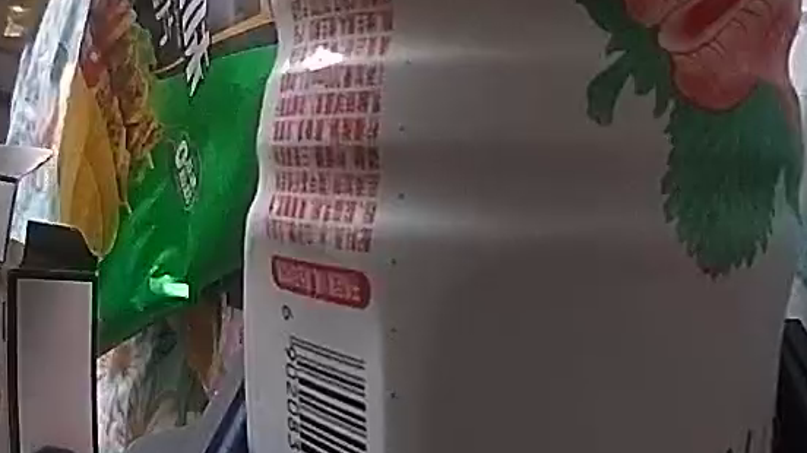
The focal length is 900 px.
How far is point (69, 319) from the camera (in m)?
0.215
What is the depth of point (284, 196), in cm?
8.7
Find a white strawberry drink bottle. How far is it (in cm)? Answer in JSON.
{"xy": [528, 215], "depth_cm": 7.5}
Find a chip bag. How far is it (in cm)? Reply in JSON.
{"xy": [177, 40], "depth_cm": 24.7}
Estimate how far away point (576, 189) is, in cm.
7.6
